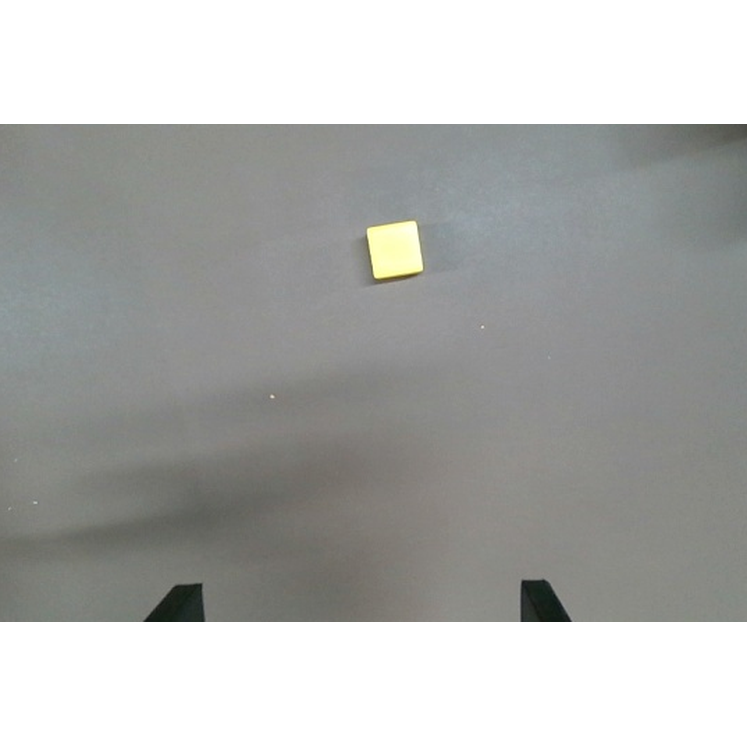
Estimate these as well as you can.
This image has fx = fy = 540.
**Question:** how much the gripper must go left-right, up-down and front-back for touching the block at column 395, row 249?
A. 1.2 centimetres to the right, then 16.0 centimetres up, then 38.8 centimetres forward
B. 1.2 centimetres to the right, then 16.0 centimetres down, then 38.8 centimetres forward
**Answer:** A.

